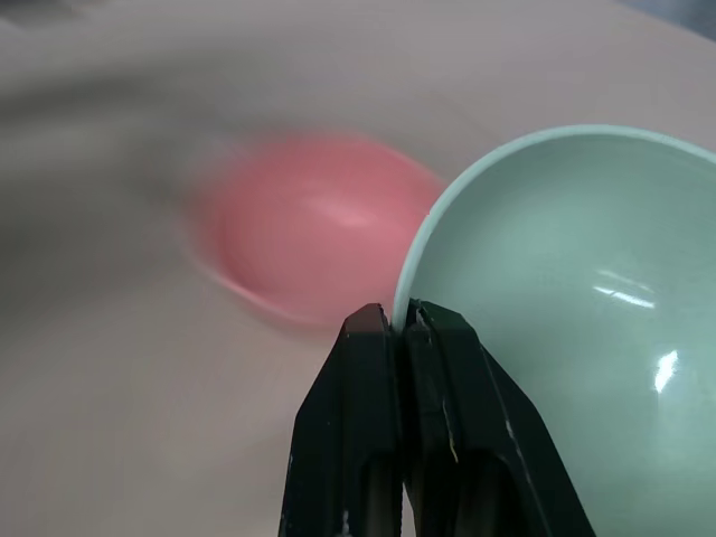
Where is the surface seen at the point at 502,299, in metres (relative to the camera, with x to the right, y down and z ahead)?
(0.044, 0.009, 0.128)

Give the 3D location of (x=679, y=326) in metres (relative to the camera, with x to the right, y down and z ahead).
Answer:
(0.099, 0.018, 0.133)

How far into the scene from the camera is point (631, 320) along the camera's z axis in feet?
0.442

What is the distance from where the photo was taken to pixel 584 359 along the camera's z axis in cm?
13.4

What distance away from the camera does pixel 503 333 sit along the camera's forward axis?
12.9 cm

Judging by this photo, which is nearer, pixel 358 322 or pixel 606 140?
pixel 358 322

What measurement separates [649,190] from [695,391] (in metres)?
0.062

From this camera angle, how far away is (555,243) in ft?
0.419

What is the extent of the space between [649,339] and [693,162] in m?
0.054

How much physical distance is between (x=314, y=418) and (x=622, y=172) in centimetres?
10.7

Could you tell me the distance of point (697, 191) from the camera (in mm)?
118

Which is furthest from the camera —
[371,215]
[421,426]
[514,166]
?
[371,215]

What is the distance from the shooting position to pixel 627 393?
5.24 inches

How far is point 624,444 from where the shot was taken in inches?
5.12

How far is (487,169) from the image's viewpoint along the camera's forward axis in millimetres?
104

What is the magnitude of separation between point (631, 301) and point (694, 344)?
22 mm

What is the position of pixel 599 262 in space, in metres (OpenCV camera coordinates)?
(0.074, -0.002, 0.131)

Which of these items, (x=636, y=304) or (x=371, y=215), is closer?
(x=636, y=304)

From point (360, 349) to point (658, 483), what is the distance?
113mm

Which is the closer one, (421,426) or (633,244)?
(421,426)

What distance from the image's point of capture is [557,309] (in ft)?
0.435

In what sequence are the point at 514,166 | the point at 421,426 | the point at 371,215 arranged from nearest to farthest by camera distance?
the point at 421,426 < the point at 514,166 < the point at 371,215

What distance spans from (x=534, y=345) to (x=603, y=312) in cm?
2.5
